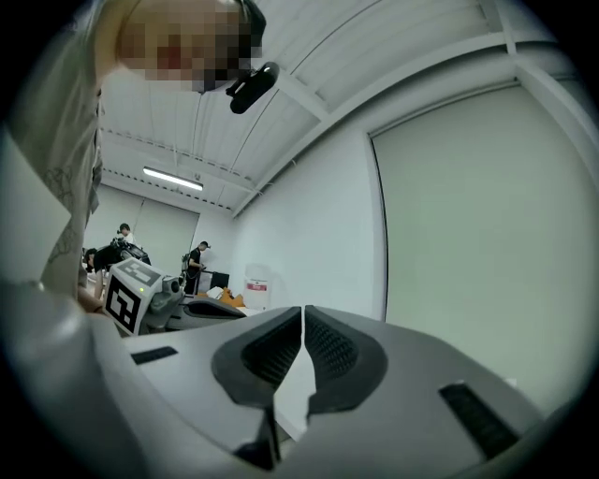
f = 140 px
How much farther from the camera is point (176, 291) than point (249, 323)? (in millimeters) Answer: 92mm.
Please tell me the depth of point (266, 189) as seen from the camera. (in millimeters) Answer: 2559mm.
Where along the depth axis is point (340, 108), counting from the camera? (in millimeters) Answer: 1015mm.
which is nearer, point (409, 273) or point (284, 318) Answer: Point (284, 318).
Depth of point (275, 116) from the viewer? (in millimeters) Answer: 1324mm.
